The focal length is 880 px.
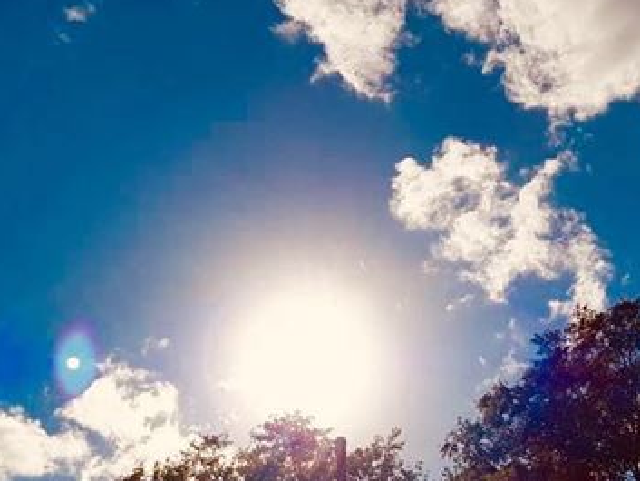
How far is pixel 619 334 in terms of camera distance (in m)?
26.8

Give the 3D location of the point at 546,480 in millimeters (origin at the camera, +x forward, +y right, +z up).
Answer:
(26744, 6697, -7204)

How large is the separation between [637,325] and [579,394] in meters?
2.52

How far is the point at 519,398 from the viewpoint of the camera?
28.2m

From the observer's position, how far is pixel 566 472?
26411 mm

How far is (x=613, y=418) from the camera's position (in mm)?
26043

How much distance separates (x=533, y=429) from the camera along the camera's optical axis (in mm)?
27227

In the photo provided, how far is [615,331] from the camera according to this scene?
26.9 meters

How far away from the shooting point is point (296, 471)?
2480 cm

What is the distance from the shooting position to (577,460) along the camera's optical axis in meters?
26.3

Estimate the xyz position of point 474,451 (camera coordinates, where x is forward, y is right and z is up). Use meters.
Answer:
(29.47, 5.05, -7.02)

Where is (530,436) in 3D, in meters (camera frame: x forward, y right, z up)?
(27.29, 6.31, -6.01)

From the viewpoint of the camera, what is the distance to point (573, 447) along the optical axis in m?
26.3
